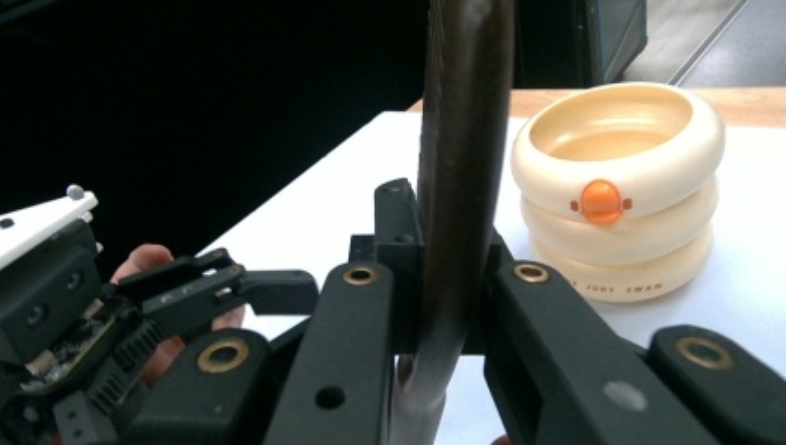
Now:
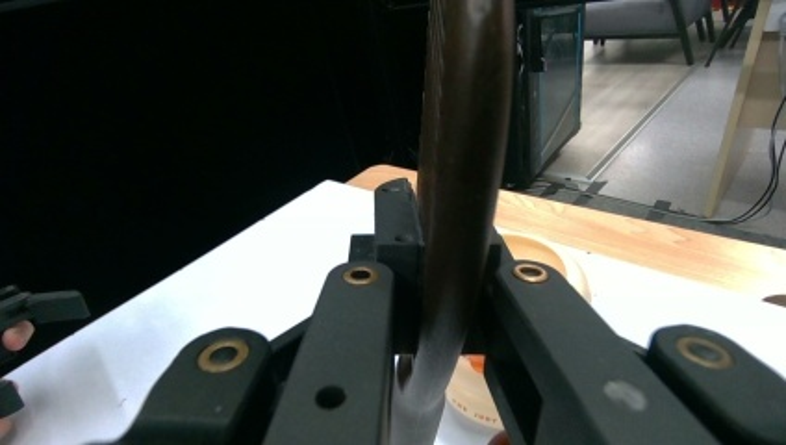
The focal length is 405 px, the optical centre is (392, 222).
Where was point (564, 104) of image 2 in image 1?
[626, 18]
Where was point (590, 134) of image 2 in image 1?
[659, 49]
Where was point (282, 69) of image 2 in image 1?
[321, 23]
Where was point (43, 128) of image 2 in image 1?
[113, 110]
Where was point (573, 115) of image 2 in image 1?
[638, 30]
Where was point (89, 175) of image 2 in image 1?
[159, 150]
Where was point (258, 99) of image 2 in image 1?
[301, 57]
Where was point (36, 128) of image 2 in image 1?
[107, 111]
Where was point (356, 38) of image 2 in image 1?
out of view
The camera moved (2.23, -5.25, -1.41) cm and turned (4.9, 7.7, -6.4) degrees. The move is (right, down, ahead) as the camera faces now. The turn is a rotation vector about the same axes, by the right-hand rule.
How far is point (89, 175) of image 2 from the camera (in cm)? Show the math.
In image 1: (159, 150)
Lens distortion: small
Without the rotation = (159, 150) rotated by (-4.9, -7.7, 6.4) degrees = (93, 150)
Parallax in y = 150 - 175 = -25 px
Pixels from centre = 150 - 222 = -72 px
Depth = (focal length * move down - pixels from centre * move ahead) / parallax = (405 * (-5.25) - (-72) * (-1.41)) / (-25) = (-2126.25 - 101.52) / (-25) = -2227.77 / (-25) = 89.1 cm
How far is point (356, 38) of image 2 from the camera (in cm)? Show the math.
In image 1: out of view, so can't triangulate
Depth by eye: about 135.1 cm
